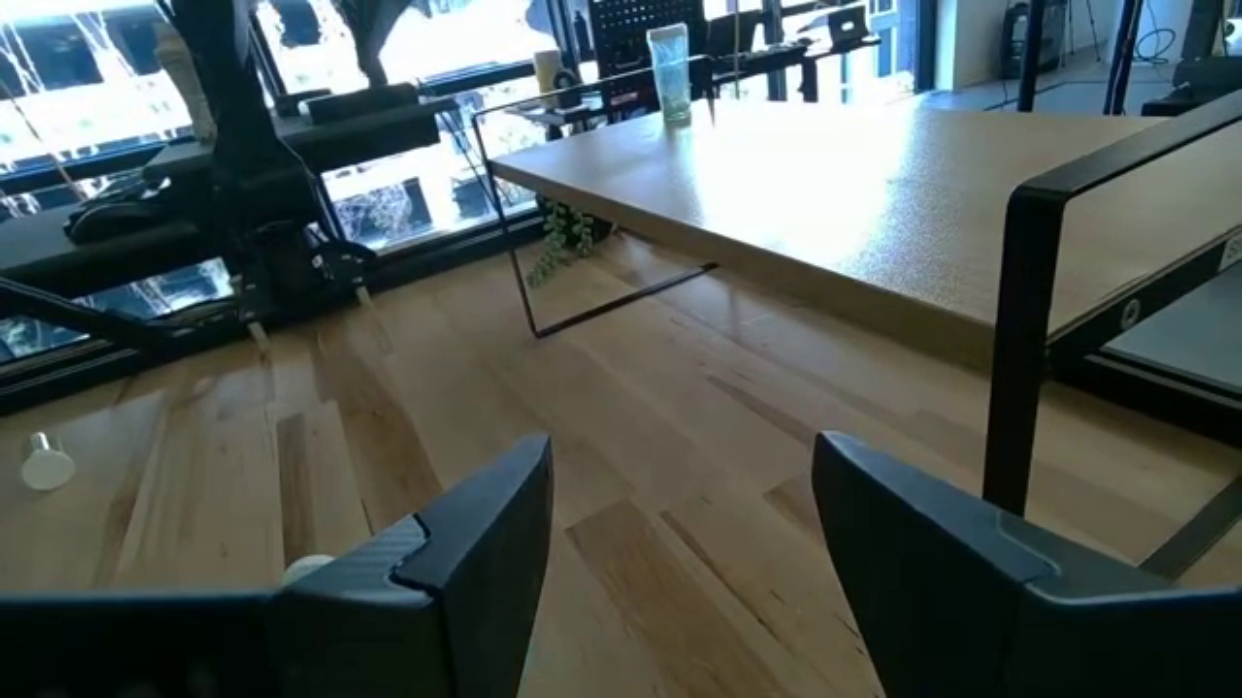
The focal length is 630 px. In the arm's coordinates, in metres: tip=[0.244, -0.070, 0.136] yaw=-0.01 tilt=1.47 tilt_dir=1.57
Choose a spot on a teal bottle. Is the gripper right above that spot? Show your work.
Teal bottle: at (668, 72)
Where the gripper would land: below the image
Error right in the image ~ 0.022 m
Error up in the image ~ 0.402 m
Image right, in the arm's axes = (cos(yaw), sin(yaw)) = (cos(-0.01), sin(-0.01)) = (1.000, -0.010)
Image up, in the arm's axes = (-sin(yaw), cos(yaw)) = (0.010, 1.000)
Move = error right * image right + error up * image up = 0.022 * (1.000, -0.010) + 0.402 * (0.010, 1.000) = (0.026, 0.402) m
Goal = tip + move = (0.244, -0.070) + (0.026, 0.402) = (0.270, 0.332) m
Distance to move = sqrt(0.026**2 + 0.402**2) = 0.403 m
Lined up (within 0.02 m)? 0.403 >= 0.02, so no
